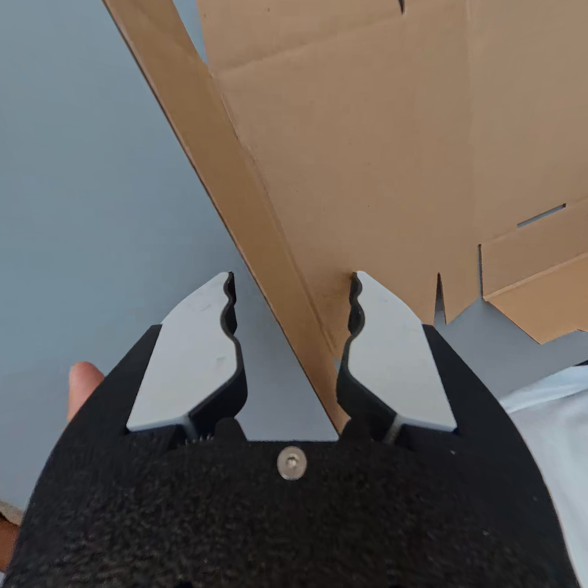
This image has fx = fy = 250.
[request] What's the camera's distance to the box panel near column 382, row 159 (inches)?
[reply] 6.2
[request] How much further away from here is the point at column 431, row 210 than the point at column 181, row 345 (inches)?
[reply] 3.9
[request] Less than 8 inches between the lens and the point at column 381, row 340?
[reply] Yes
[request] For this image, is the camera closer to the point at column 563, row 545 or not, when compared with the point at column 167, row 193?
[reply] Yes
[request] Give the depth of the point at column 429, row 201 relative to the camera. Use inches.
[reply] 6.9
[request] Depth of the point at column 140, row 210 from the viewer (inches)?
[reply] 5.9
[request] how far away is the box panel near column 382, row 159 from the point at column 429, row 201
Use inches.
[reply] 1.9
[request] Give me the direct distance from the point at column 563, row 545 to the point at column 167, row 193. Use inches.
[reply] 7.6
